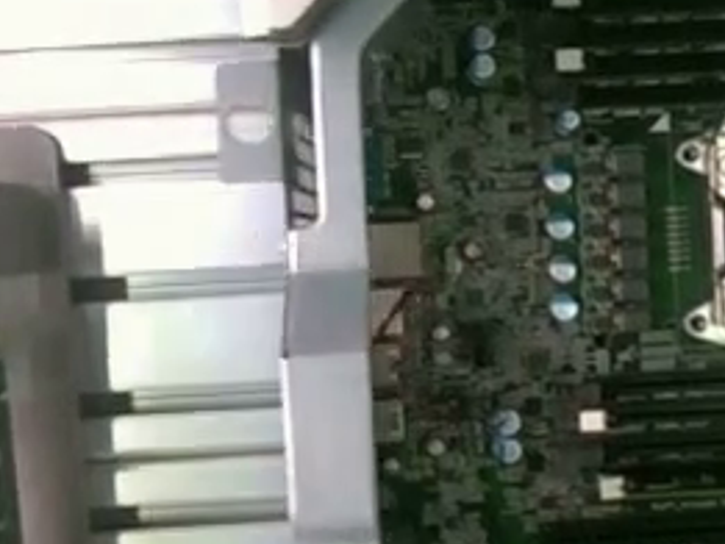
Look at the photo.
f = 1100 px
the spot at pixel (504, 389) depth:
35.7 cm.
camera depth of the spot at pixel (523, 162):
35.7 cm.
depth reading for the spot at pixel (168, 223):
38.4 cm.
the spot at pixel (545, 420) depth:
35.8 cm.
